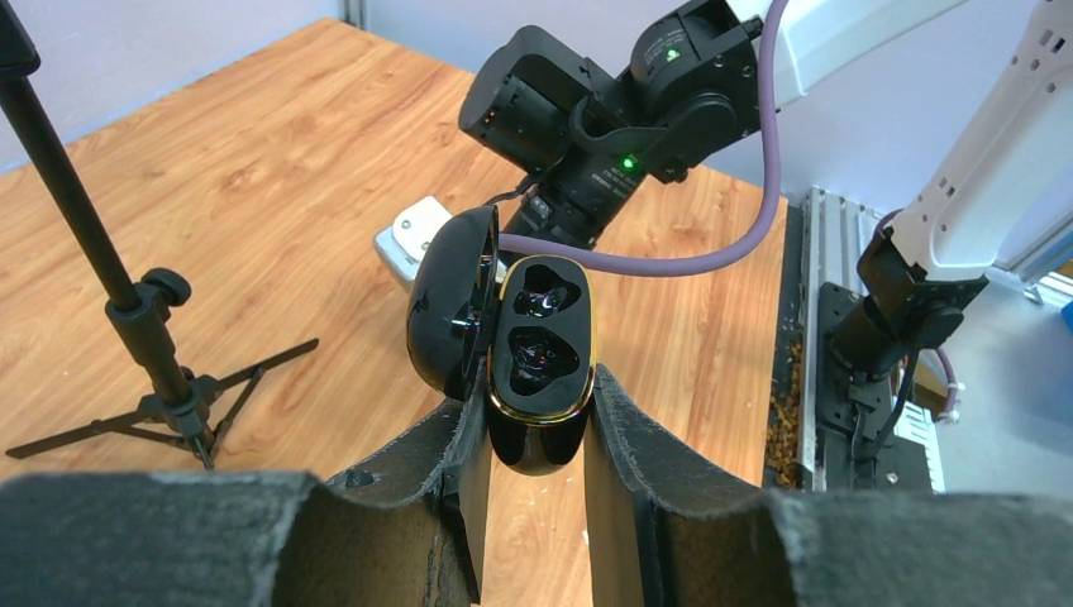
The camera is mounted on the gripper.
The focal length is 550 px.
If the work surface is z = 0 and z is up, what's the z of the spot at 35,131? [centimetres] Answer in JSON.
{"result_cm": 25}

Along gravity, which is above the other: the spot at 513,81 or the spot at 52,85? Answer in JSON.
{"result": "spot at 513,81"}

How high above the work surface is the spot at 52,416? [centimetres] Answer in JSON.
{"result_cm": 0}

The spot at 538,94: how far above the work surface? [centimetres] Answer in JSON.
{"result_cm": 23}

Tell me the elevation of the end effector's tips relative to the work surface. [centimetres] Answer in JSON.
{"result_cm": 26}

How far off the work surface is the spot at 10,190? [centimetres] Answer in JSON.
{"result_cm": 0}

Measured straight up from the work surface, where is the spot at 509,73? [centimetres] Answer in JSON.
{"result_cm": 24}

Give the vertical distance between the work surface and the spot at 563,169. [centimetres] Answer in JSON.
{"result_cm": 19}

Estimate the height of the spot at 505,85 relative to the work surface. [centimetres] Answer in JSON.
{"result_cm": 24}

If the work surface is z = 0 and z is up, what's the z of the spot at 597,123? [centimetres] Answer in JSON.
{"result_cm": 22}

